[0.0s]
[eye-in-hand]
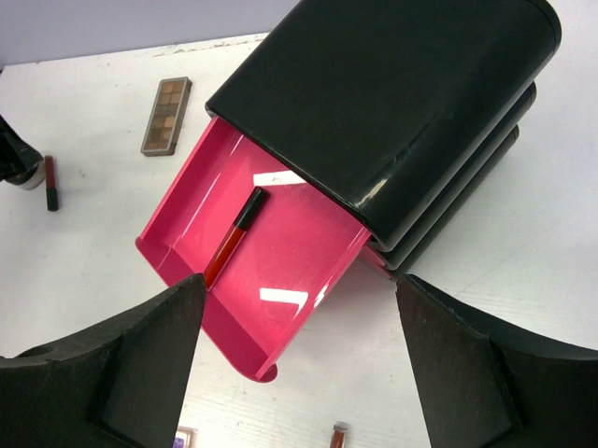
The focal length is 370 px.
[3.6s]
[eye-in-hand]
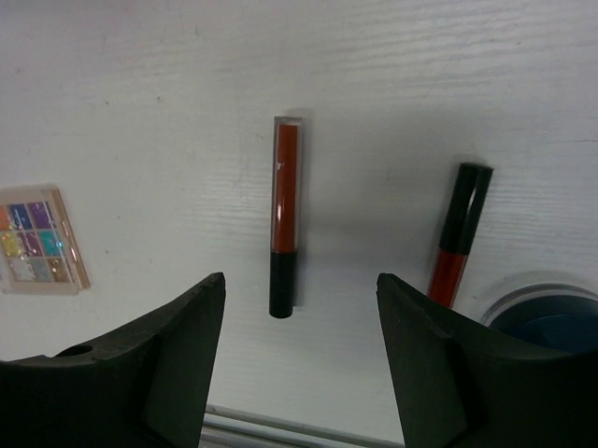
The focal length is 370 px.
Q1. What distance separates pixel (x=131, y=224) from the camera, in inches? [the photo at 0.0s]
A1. It's 20.0 inches away.

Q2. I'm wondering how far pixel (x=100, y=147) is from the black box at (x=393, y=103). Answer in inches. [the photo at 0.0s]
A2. They're about 19.9 inches apart.

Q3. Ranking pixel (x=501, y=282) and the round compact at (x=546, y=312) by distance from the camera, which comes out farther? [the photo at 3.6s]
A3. The more distant is pixel (x=501, y=282).

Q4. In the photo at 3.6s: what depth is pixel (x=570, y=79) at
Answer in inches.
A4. The depth is 5.4 inches.

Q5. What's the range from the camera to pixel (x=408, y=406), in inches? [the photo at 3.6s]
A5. I'd say 4.2 inches.

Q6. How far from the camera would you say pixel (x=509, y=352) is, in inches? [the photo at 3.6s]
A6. Looks like 2.7 inches.

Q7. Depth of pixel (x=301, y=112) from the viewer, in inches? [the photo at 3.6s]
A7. Around 6.7 inches.

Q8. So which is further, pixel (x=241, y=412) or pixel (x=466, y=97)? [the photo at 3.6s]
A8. Looks like pixel (x=241, y=412).

